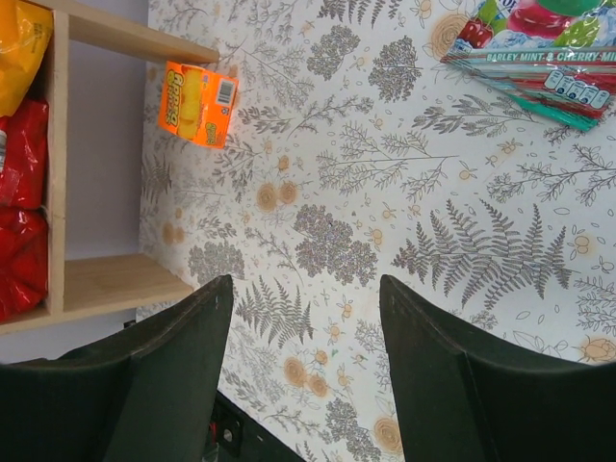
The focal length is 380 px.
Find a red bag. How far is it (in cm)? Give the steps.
Pixel: (22, 226)
Opposite edges: (24, 210), (24, 311)
Apparent size = 311 − 210 = 101 px
Physical size ≈ 12.9 cm
Distance = focal length × physical size ÷ apparent size = 380 × 12.9 ÷ 101 = 48.5 cm
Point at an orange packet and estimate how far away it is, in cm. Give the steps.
Pixel: (197, 95)
Opposite edges: (187, 139), (203, 69)
Apparent size = √((203 − 187)² + (139 − 69)²) = 72 px
Physical size ≈ 10.3 cm
Distance = focal length × physical size ÷ apparent size = 380 × 10.3 ÷ 72 = 54.4 cm
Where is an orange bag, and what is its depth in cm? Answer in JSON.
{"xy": [26, 24], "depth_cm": 39.5}
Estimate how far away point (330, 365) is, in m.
0.465
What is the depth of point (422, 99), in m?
0.366
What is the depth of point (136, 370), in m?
0.068
